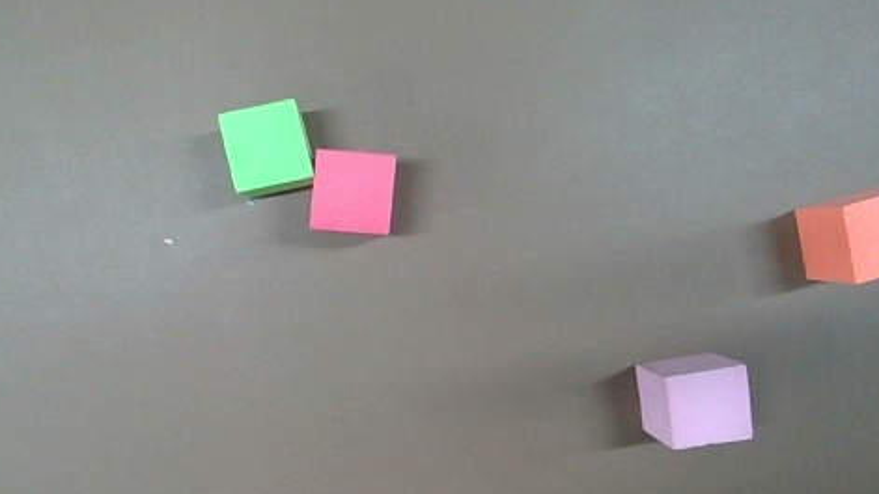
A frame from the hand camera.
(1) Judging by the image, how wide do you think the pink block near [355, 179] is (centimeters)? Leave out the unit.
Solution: 6.1
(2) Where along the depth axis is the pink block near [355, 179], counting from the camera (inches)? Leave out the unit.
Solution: 21.5
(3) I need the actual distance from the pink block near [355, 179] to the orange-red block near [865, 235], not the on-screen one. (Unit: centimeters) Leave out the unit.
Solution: 37.9
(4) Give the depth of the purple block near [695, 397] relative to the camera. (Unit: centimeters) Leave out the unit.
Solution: 55.1
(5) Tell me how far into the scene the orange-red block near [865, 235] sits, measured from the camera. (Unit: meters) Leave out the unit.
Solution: 0.530
